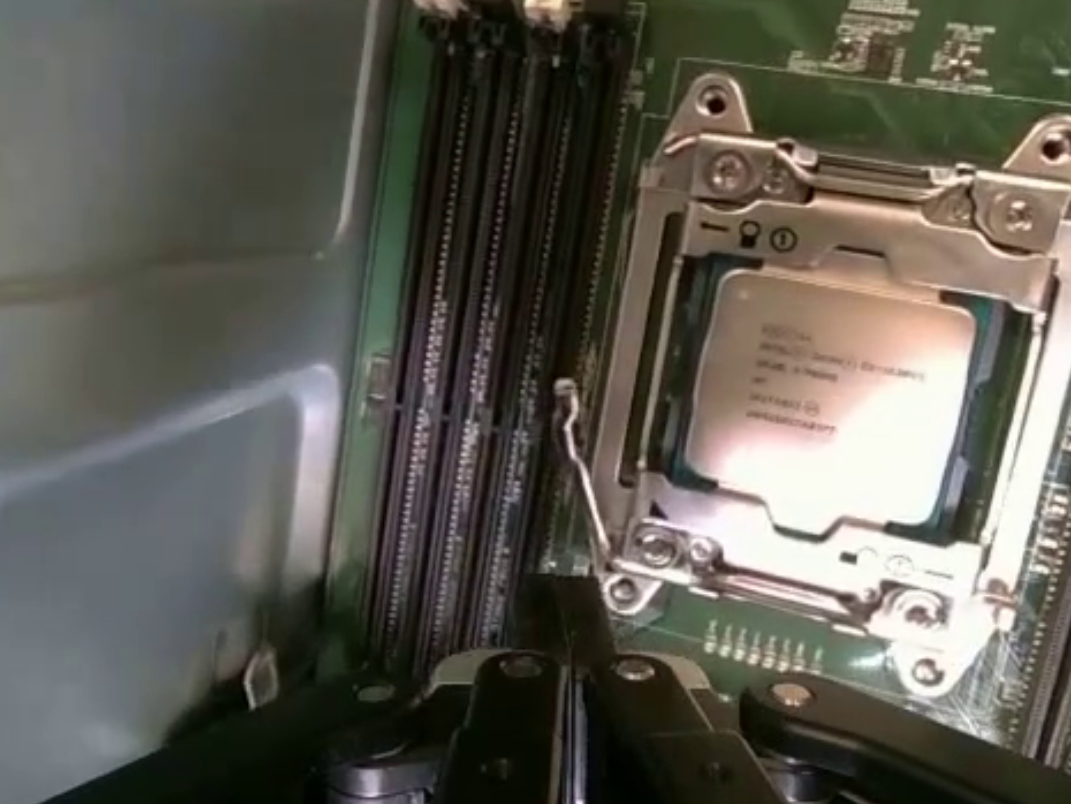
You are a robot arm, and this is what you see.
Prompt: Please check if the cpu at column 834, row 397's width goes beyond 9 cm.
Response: no

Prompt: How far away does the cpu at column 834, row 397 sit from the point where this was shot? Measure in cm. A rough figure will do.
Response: about 15 cm

